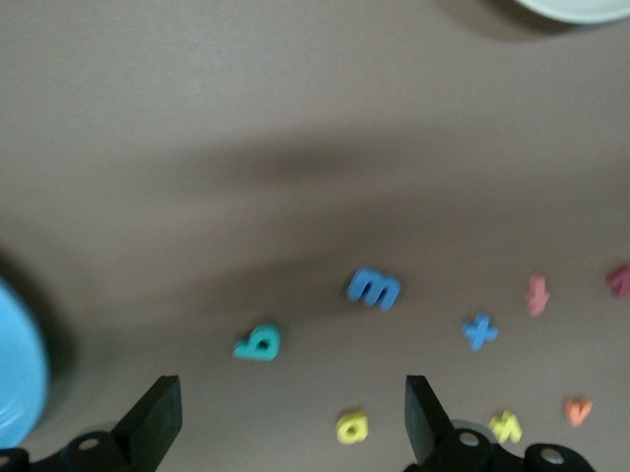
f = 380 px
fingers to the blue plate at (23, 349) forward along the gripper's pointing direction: 0.090 m.
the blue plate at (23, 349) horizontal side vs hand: Left.
